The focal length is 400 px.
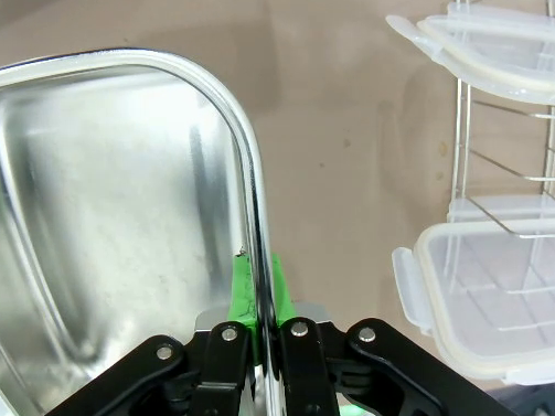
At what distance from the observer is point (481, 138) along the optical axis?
0.296 metres

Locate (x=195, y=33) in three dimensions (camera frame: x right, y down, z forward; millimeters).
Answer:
(-63, -134, 285)

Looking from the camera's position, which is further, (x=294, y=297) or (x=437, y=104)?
(x=294, y=297)

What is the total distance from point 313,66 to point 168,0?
12.6 centimetres

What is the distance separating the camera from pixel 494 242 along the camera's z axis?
1.076ft

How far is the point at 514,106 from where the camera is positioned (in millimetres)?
283

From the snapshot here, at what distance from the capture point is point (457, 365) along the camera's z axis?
0.204 metres

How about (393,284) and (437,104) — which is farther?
(393,284)

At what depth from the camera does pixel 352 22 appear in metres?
0.274

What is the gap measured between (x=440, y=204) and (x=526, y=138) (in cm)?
9.6

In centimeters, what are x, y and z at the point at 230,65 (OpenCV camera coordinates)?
(-3.6, -10.8, 29.3)

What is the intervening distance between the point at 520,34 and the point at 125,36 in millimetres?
319

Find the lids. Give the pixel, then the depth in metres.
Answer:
(521, 288), 0.343 metres

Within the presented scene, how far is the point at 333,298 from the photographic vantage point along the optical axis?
1.184ft

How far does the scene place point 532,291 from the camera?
0.343 meters

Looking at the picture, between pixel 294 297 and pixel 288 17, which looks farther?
pixel 294 297

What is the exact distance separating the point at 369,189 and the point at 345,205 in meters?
0.023

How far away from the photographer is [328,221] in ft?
1.093
